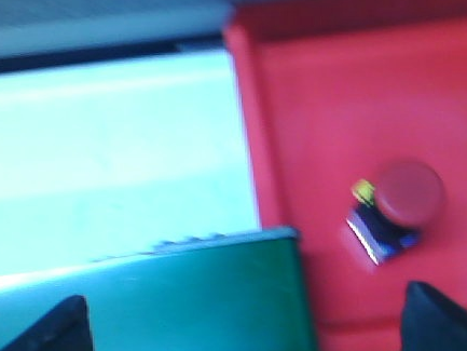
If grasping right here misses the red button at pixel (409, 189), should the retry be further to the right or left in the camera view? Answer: right
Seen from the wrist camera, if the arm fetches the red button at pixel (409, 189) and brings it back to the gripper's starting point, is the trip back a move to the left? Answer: yes
